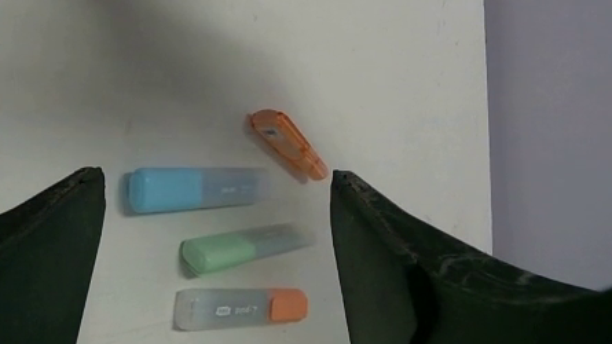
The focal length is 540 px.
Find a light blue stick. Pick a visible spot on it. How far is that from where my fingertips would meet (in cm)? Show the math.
Where the fingertips would meet: pixel (215, 181), depth ≈ 14.9 cm
Light blue stick: pixel (193, 189), depth ≈ 31.0 cm
Ahead = object depth − fingertip depth = 31.0 − 14.9 = 16.1 cm
Right of the fingertips ≈ -1.8 cm
Down from the fingertips ≈ 2.2 cm
Distance = √(ahead² + right² + down²) = √(16.1² + (-1.8)² + 2.2²) = 16.3 cm
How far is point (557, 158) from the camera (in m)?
0.756
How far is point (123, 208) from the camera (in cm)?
29.2
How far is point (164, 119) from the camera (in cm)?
31.7
